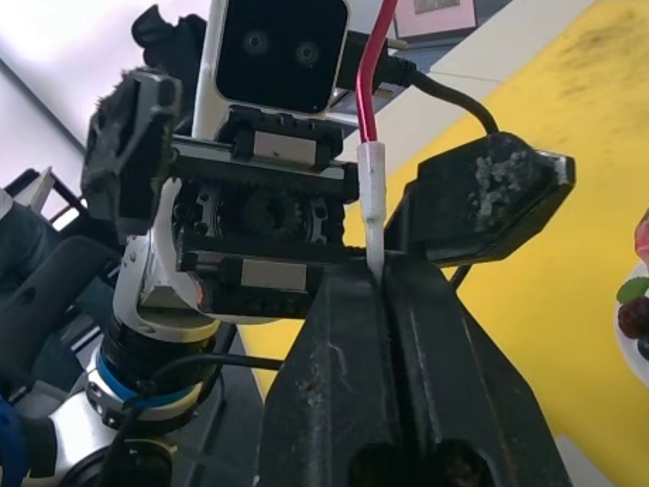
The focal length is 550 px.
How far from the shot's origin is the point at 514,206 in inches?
4.38

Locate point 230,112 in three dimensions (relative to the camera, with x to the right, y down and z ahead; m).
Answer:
(-0.028, -0.039, 0.161)

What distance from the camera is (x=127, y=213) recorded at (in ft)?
0.384

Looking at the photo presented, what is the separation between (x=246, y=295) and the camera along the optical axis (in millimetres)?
157

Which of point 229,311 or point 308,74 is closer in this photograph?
point 229,311

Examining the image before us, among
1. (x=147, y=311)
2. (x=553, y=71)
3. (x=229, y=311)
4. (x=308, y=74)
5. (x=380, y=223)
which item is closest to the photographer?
(x=380, y=223)

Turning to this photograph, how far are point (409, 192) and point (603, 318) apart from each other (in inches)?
7.68

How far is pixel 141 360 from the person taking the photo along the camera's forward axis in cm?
30.6

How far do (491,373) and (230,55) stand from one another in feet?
0.480

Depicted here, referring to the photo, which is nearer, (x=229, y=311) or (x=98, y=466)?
(x=229, y=311)

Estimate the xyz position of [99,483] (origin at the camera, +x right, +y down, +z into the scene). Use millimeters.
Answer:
(-121, 128, 301)

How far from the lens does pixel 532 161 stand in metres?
0.108

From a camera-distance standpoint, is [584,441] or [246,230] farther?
[584,441]

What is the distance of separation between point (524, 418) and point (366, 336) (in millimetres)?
21

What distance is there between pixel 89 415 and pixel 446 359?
0.308 metres

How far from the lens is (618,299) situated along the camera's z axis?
273 millimetres

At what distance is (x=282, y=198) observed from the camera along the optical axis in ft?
0.542

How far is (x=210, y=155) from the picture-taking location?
0.157 m

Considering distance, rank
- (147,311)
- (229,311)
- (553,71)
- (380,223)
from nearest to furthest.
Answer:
1. (380,223)
2. (229,311)
3. (147,311)
4. (553,71)

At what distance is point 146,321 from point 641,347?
241mm

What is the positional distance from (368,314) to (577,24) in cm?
59.3

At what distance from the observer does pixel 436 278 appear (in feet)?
0.278

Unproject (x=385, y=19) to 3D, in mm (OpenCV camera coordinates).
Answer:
(14, -51, 122)
